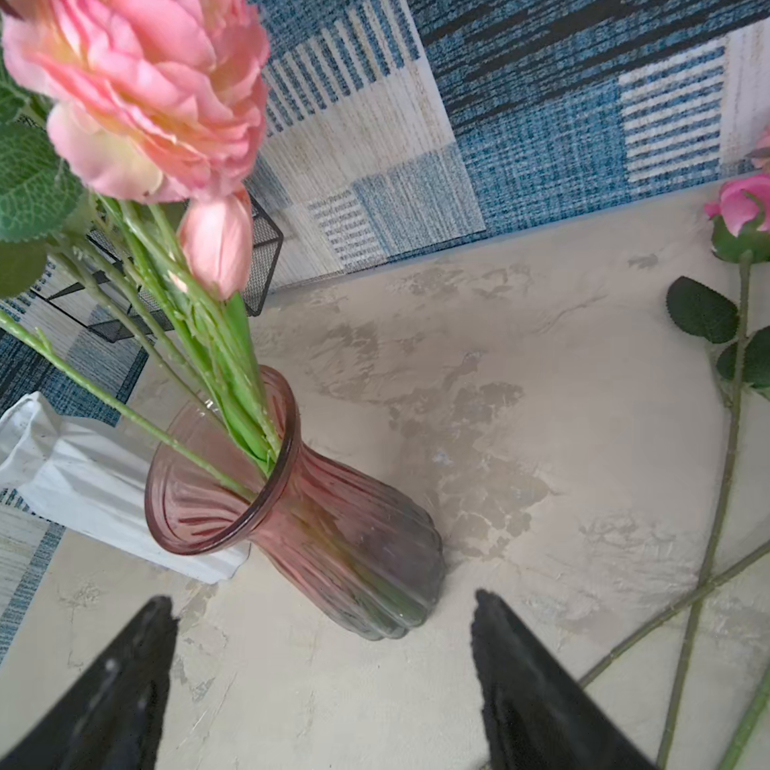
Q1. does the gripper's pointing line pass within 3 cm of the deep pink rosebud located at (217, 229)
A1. no

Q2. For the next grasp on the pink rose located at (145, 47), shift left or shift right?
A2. left

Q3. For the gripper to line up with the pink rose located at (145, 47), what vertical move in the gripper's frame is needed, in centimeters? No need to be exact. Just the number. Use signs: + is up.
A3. 10

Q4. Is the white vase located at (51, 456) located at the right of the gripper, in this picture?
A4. no

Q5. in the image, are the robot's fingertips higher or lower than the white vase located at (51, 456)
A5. lower

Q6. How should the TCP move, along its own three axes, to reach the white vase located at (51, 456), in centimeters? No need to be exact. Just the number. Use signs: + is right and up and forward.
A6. (-19, -11, 20)

